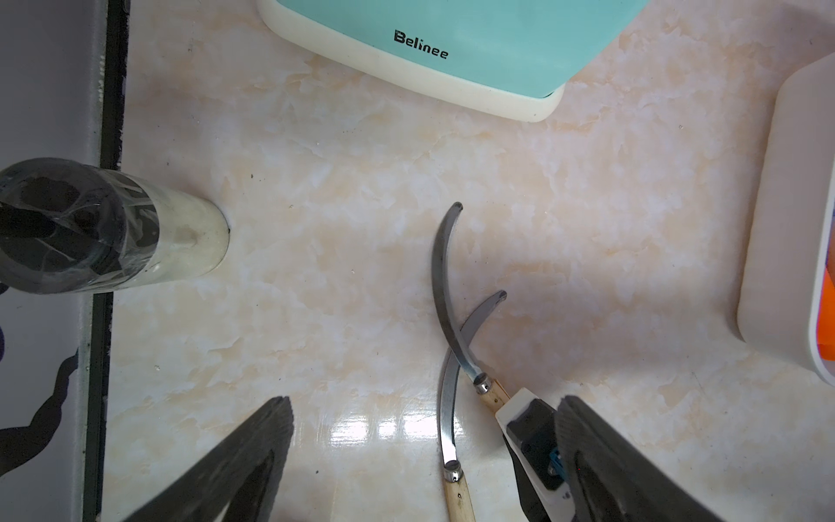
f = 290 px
<question>How far is the mint-green toaster at (494, 57) from my fingertips?</question>
<answer>23 cm</answer>
